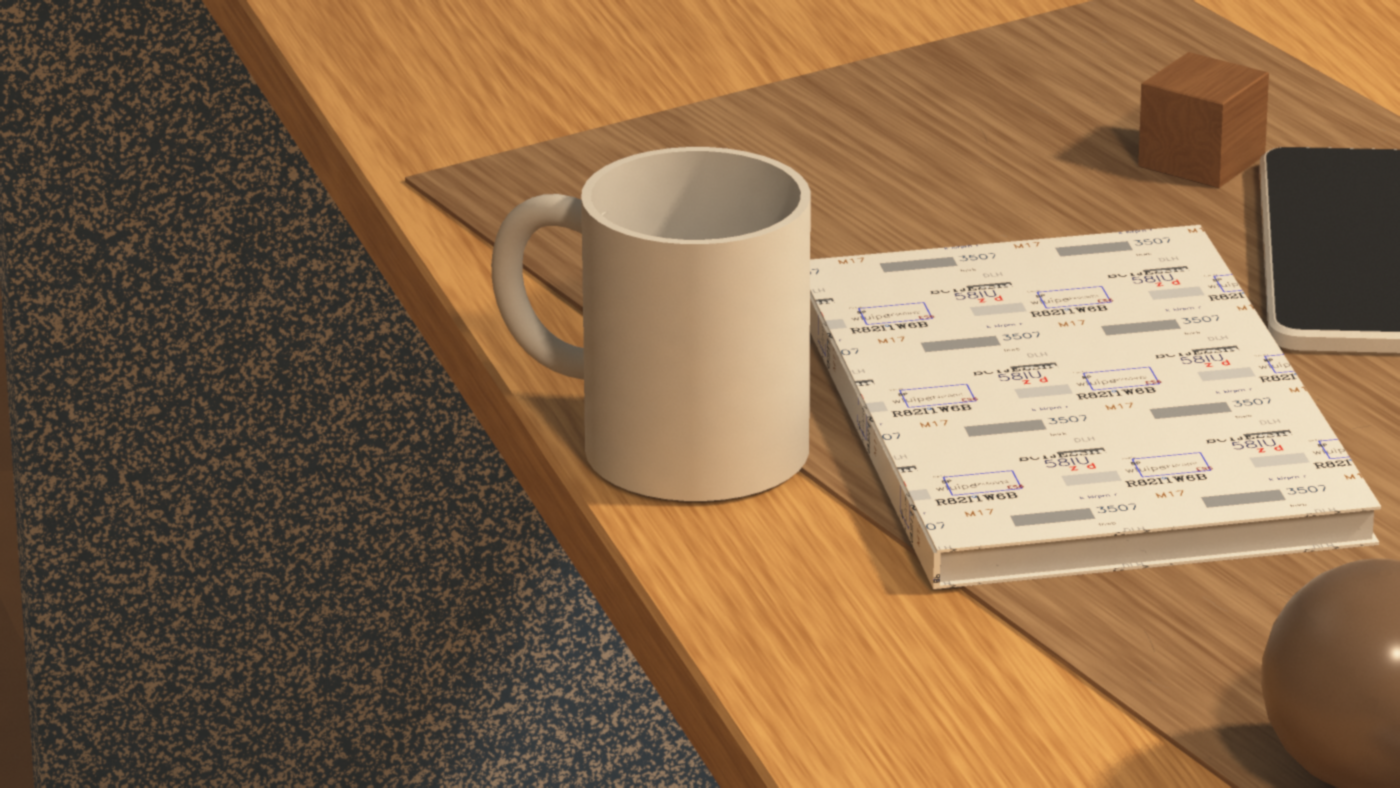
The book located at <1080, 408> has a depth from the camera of 1.78 m.
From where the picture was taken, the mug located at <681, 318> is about 1.73 m away.
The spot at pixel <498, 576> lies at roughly 2.79 m from the camera.
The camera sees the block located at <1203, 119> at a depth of 1.95 m.
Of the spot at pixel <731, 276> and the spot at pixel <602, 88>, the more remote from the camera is the spot at pixel <602, 88>.
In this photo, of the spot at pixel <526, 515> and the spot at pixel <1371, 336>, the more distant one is the spot at pixel <526, 515>.
